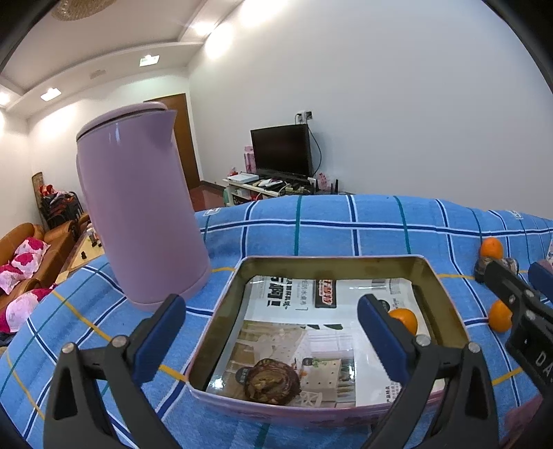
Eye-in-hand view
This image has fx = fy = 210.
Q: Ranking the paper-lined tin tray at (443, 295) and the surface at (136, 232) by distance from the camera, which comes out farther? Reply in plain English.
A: Of the paper-lined tin tray at (443, 295) and the surface at (136, 232), the one with the larger depth is the surface at (136, 232).
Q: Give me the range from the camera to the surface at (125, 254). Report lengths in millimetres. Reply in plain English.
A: The depth of the surface at (125, 254) is 188 mm.
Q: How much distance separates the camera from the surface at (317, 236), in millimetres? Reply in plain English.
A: The surface at (317, 236) has a depth from the camera of 277 mm.
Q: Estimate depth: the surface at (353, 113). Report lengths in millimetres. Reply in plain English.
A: The distance between the lens and the surface at (353, 113) is 1226 mm.
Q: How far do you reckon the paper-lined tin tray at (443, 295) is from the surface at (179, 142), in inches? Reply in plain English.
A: The distance from the paper-lined tin tray at (443, 295) to the surface at (179, 142) is 175.4 in.
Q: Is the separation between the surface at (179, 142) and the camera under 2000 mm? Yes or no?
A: No
